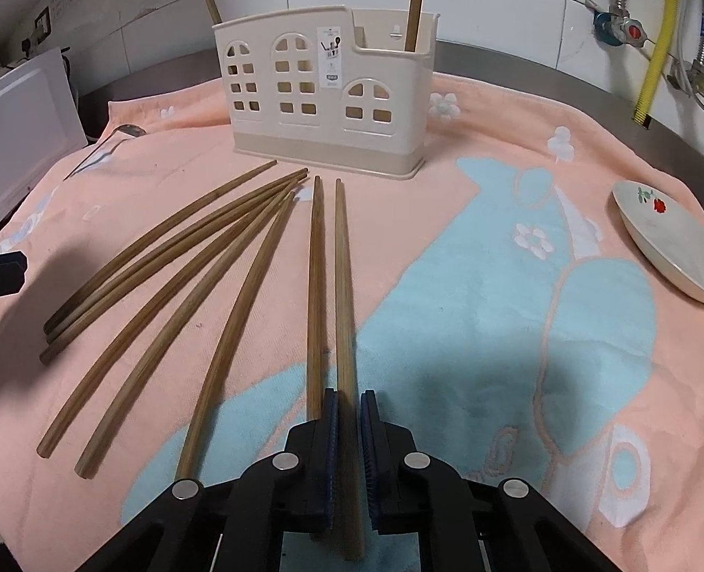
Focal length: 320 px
Need the farther of point (177, 169) and point (260, 93) from the camera.
It would be point (177, 169).
How do point (606, 271) and point (353, 484) compare, which is closer to the camera?
Should be point (353, 484).
Point (415, 509) is how far from the camera (millimeters)?
60 mm or so.
How much is the distance from point (518, 438) to point (177, 169) (millimeters)?
Just about 358 mm.
How far do you reckon point (415, 509) is from point (260, 93) (millimeters)?
Around 302 mm, point to point.
Camera-to-point (518, 438) range (millimeters)?
111 mm.
